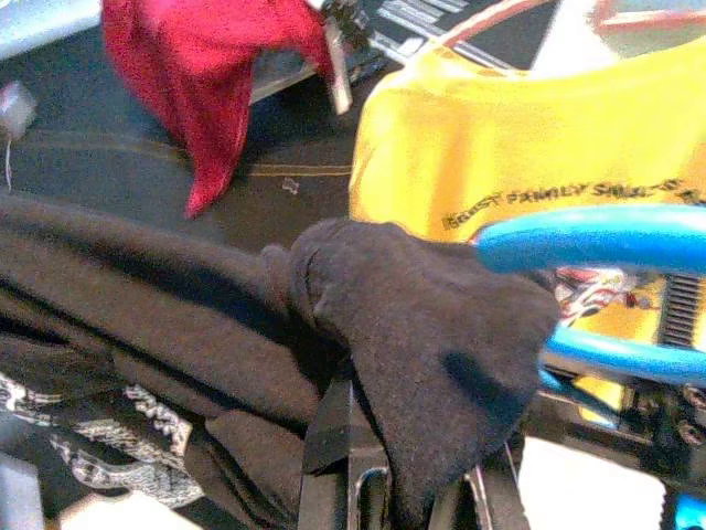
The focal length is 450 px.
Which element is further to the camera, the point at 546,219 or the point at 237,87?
the point at 237,87

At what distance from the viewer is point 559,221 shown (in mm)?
73

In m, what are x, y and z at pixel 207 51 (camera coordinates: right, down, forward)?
(-0.318, -0.457, 0.959)

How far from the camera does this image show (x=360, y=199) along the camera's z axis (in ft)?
1.131

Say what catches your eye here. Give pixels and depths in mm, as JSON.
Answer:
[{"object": "black garment", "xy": [430, 332], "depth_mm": 75}]

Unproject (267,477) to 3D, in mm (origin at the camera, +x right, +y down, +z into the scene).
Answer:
(-22, 55, 112)

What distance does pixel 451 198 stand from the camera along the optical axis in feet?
1.187

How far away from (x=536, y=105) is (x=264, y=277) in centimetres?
25.5

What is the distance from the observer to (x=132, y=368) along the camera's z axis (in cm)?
14.2

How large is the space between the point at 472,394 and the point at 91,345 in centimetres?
13.0

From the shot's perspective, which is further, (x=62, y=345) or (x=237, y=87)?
(x=237, y=87)

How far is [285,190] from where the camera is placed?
3.712 ft

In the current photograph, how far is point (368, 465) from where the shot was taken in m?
0.064

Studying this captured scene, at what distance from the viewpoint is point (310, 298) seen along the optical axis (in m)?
0.102

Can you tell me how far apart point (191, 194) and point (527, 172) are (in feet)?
3.215

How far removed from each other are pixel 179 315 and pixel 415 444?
0.297ft

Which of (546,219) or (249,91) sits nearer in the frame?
(546,219)

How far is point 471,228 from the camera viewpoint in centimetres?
37.6
